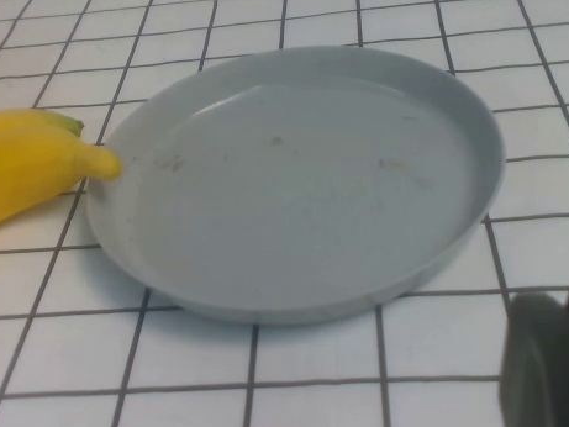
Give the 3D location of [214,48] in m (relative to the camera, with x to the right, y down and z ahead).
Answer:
(-0.045, -0.105, 0.475)

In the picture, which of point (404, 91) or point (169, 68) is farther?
point (169, 68)

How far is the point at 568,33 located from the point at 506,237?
17.1cm

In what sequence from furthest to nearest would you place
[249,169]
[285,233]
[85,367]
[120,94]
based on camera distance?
[120,94]
[249,169]
[285,233]
[85,367]

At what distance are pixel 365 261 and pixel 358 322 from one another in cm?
3.0

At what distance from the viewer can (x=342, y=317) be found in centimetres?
29.5

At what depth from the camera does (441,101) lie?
14.69 inches

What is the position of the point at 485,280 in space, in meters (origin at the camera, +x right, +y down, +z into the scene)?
(0.080, 0.027, 0.300)

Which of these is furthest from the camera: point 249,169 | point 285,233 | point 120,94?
point 120,94

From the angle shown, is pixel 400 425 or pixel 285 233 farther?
pixel 285 233

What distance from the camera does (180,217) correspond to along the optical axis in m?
0.350

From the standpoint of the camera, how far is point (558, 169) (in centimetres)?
34.3

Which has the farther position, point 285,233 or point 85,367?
point 285,233

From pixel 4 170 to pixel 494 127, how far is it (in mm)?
223

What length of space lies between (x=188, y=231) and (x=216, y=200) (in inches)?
0.89

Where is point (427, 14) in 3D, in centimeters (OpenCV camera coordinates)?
(8.9, -12.4, 46.7)

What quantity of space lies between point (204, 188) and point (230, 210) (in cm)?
2.3

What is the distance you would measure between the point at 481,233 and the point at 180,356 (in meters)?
0.135

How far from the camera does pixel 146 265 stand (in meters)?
0.326

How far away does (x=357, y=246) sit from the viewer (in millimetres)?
318

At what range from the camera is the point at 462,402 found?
10.25 inches

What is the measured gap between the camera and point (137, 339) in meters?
0.302

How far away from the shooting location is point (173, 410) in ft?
0.904
